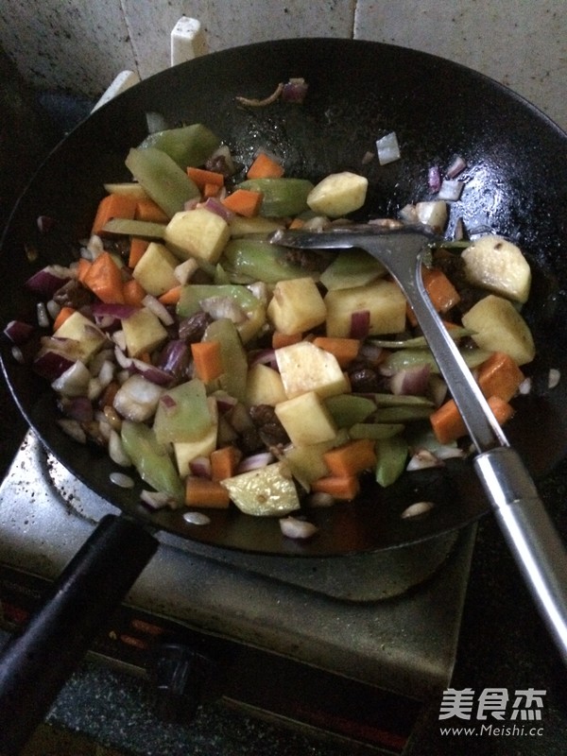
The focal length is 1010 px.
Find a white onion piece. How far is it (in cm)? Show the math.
Position in the image: (137, 399)
Endpoints: (121, 414), (156, 384)
Size in the image = sqrt((156 - 121)^2 + (414 - 384)^2) = 46 px
True size ≈ 2.2 cm
Depth = focal length * true size / size in the image = 1010 * 2.2 / 46 = 48.3 cm
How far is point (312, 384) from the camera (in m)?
0.488
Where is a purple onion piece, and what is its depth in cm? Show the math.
Position in the image: (48, 281)
Endpoints: (28, 289), (68, 271)
Size in the image = sqrt((68 - 28)^2 + (289 - 271)^2) = 44 px
True size ≈ 2.2 cm
Depth = focal length * true size / size in the image = 1010 * 2.2 / 44 = 50.5 cm
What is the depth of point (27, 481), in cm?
50.2
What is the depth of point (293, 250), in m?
0.533
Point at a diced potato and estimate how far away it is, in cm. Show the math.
Position in the image: (369, 301)
Endpoints: (327, 312), (405, 304)
Size in the image = sqrt((405 - 327)^2 + (312 - 304)^2) = 78 px
True size ≈ 4.0 cm
Depth = focal length * true size / size in the image = 1010 * 4.0 / 78 = 51.8 cm
